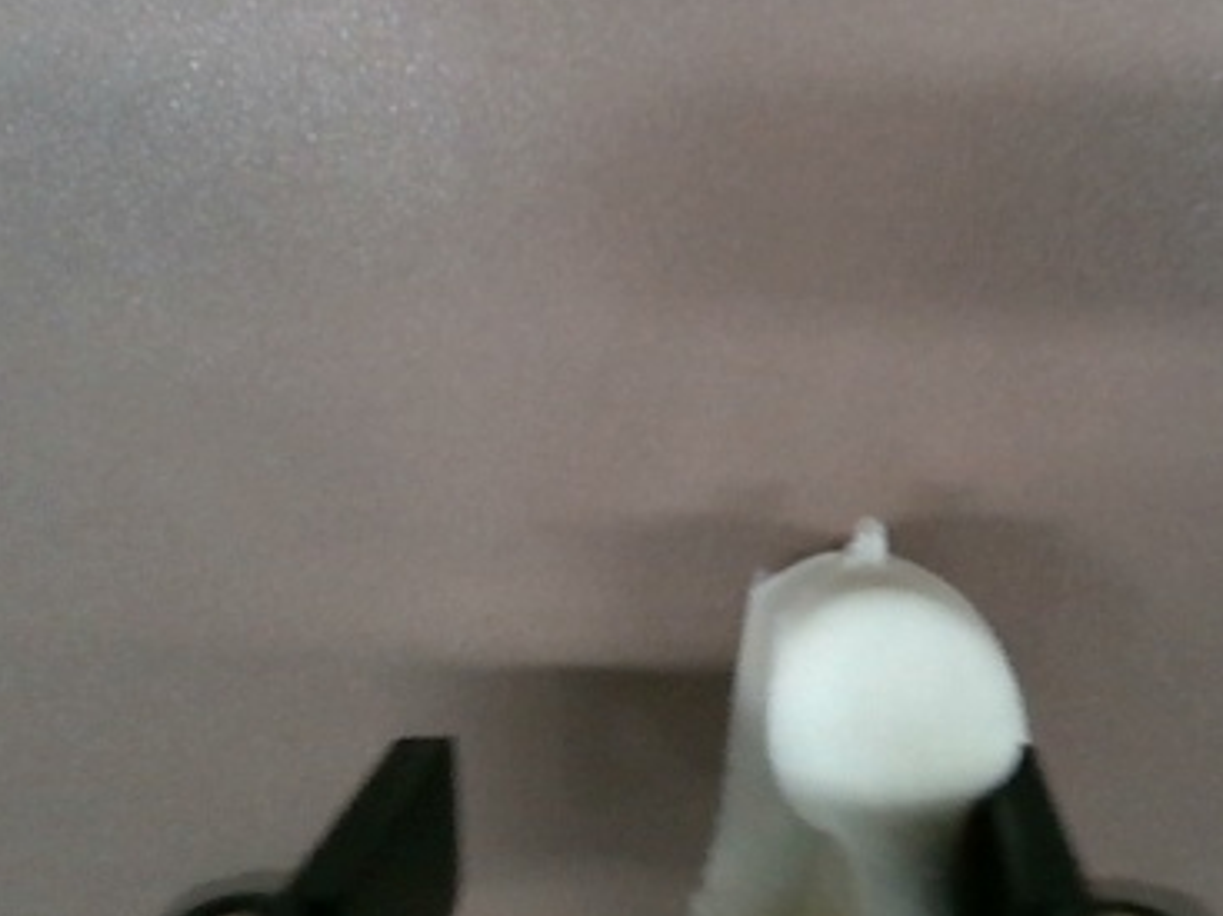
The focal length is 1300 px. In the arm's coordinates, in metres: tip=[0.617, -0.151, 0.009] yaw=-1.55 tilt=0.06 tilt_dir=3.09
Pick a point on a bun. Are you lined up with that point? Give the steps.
Bun: at (864, 827)
Going straight down, the gripper lands at: (709, 848)
Offset right in the picture: about 0.018 m
Offset up in the picture: about 0.017 m
Picture right, in the arm's axes = (cos(yaw), sin(yaw)) = (cos(-1.55), sin(-1.55)) = (0.021, -1.000)
Picture up, in the arm's axes = (-sin(yaw), cos(yaw)) = (1.000, 0.021)
Move = offset right * picture right + offset up * picture up = 0.018 * (0.021, -1.000) + 0.017 * (1.000, 0.021) = (0.017, -0.018) m
Goal = tip + move = (0.617, -0.151) + (0.017, -0.018) = (0.634, -0.169) m
Length of the move = sqrt(0.017^2 + (-0.018)^2) = 0.025 m
Lined up (within 0.02 m)? 0.025 >= 0.02, so no
